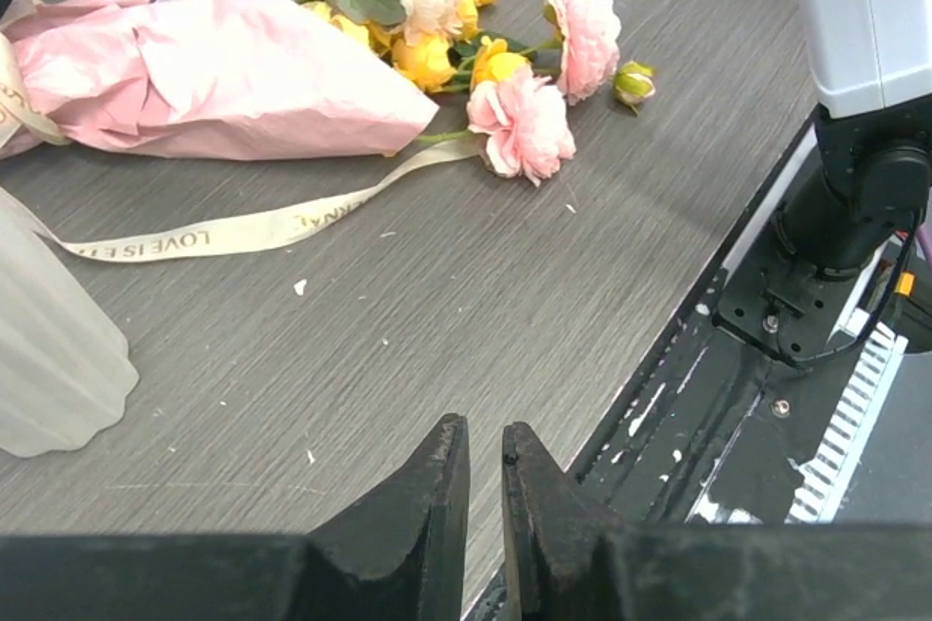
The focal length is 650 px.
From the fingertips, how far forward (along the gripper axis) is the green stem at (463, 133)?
about 32.9 cm
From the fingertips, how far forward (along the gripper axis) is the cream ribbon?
about 23.5 cm
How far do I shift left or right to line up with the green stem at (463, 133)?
left 1.8 cm
